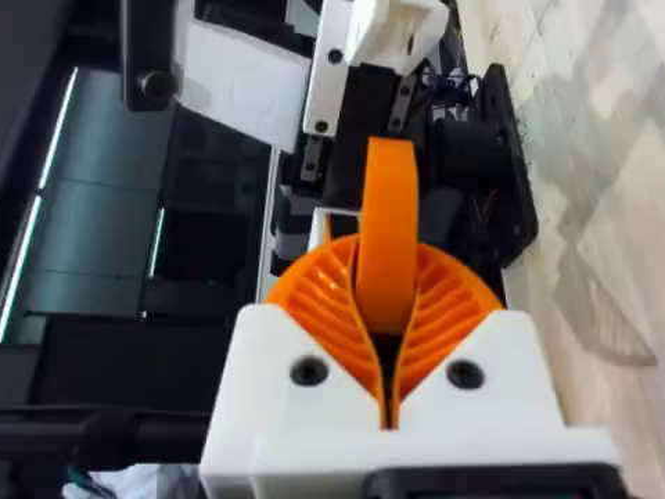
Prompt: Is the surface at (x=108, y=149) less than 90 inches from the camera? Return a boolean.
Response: False

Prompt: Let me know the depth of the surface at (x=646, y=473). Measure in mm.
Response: About 253 millimetres

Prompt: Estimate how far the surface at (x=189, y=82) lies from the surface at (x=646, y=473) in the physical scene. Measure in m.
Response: About 0.338 metres

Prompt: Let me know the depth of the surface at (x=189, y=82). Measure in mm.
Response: About 315 millimetres

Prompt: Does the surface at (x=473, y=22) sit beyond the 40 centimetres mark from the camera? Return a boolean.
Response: True

